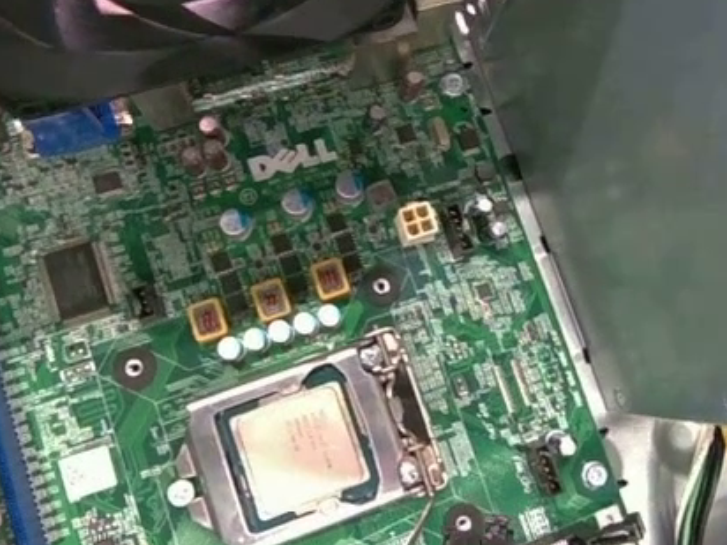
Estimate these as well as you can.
Distance of the surface at (131, 355) from the lens, in m? Answer in JSON.
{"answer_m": 0.208}
Distance of the surface at (434, 71) from the lens, in m? Answer in JSON.
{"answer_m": 0.228}
Distance of the surface at (166, 293) from the lens, in m? Answer in JSON.
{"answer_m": 0.211}
Distance of the surface at (253, 286) from the lens, in m? Answer in JSON.
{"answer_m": 0.206}
Distance of the surface at (475, 501) from the lens, in m? Answer in JSON.
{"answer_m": 0.207}
Distance of the surface at (122, 46) from the lens, in m? Answer in JSON.
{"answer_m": 0.161}
